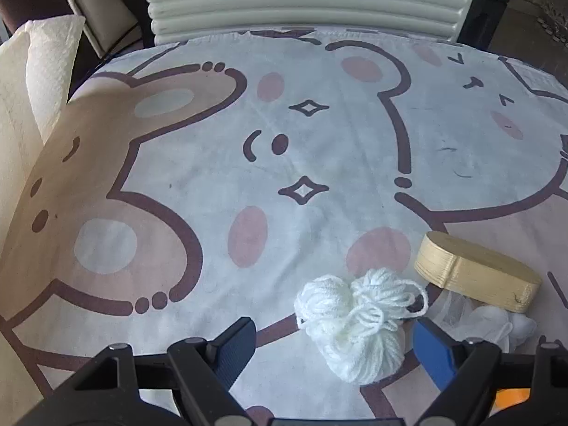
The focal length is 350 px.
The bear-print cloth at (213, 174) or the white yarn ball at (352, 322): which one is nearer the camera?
The white yarn ball.
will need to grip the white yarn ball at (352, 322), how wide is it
Roughly 6.7 centimetres.
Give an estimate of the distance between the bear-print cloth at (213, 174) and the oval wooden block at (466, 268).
Roughly 20.3 centimetres.
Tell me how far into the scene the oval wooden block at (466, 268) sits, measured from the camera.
Roughly 20.3 centimetres.
